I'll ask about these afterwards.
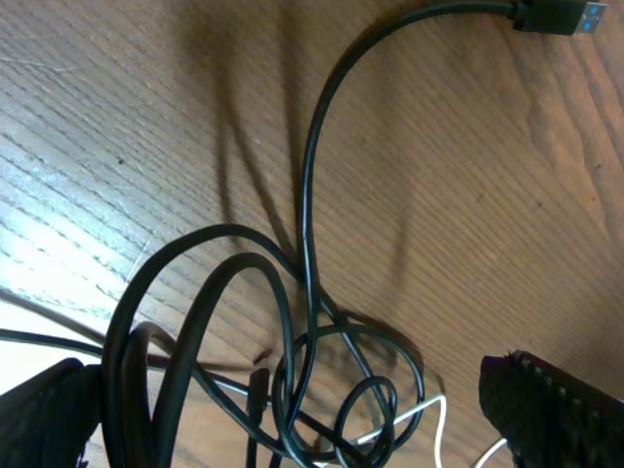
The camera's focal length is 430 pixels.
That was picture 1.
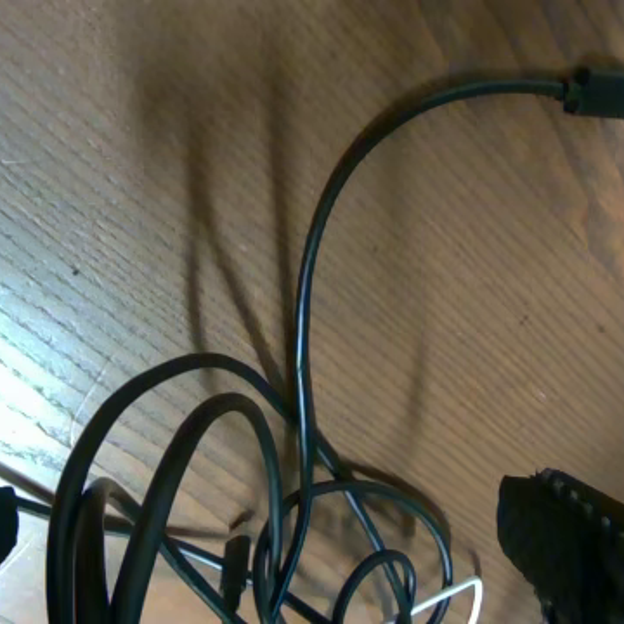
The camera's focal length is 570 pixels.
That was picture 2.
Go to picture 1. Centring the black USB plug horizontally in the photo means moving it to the left.
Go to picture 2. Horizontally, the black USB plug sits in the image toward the right.
